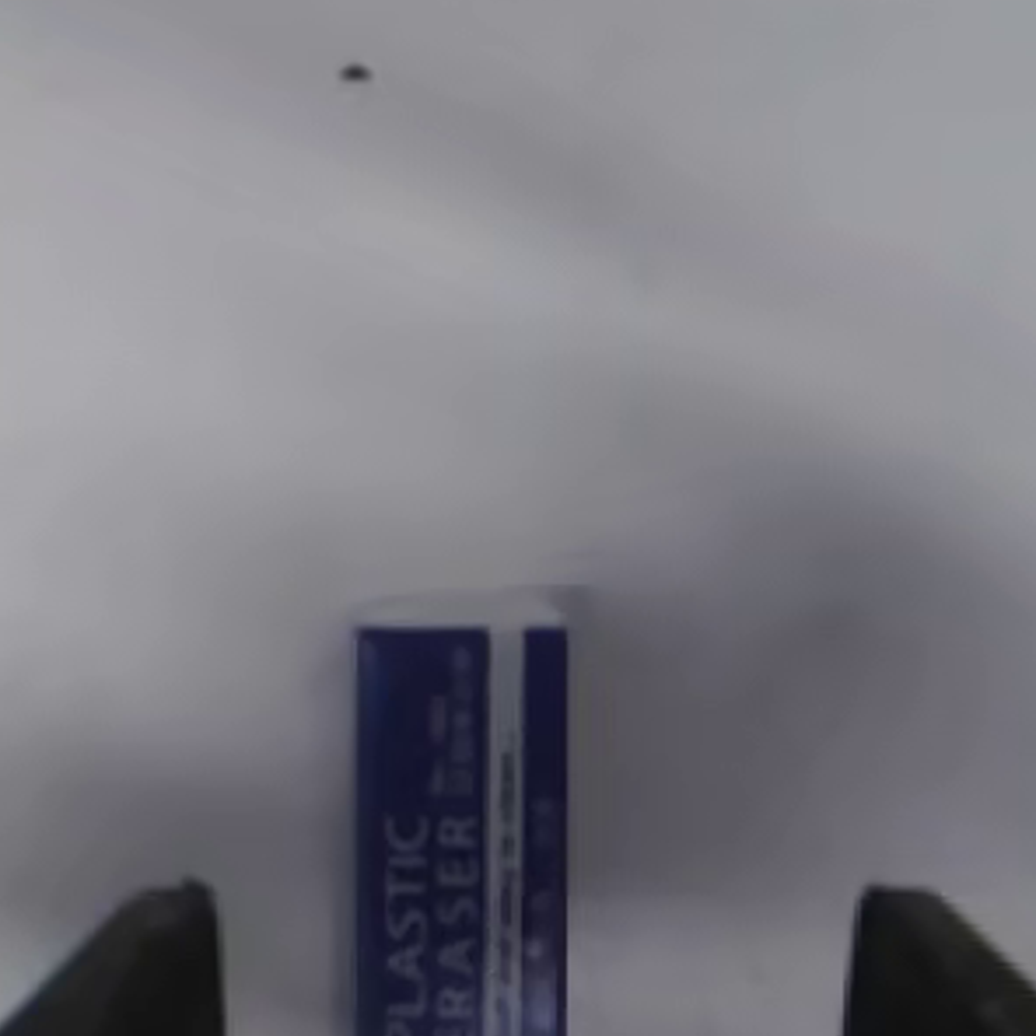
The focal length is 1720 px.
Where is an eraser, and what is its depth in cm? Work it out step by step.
Position in the image: (467, 862)
Edges: (355, 870), (565, 872)
Size in the image = √((565 - 355)² + (872 - 870)²) = 210 px
Actual size ≈ 1.9 cm
Distance = focal length × actual size / size in the image = 1720 × 1.9 / 210 = 15.6 cm
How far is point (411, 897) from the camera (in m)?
0.155
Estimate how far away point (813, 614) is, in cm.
16.7
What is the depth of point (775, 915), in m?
0.170
